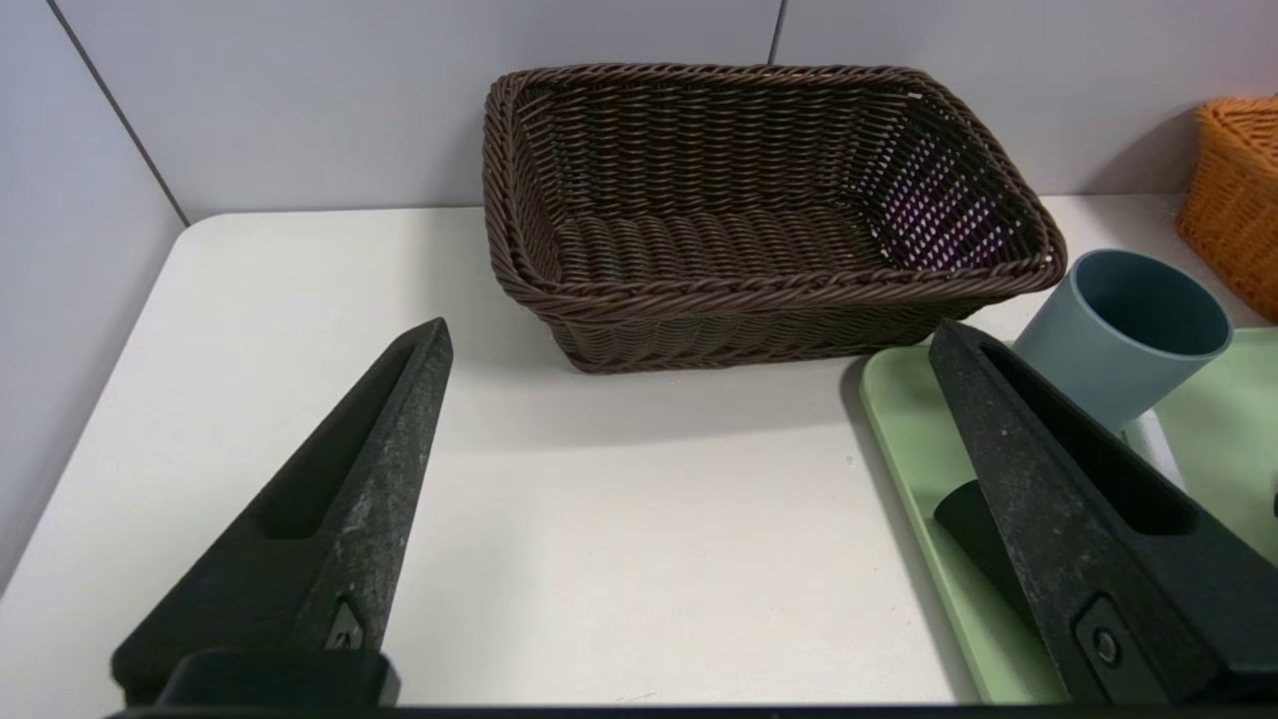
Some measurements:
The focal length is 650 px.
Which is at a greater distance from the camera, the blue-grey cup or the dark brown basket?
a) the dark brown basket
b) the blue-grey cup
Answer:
a) the dark brown basket
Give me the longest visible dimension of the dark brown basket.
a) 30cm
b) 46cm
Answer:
a) 30cm
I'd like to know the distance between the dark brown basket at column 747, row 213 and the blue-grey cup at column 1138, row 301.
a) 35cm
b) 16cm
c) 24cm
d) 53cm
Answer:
c) 24cm
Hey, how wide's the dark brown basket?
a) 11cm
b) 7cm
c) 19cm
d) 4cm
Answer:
c) 19cm
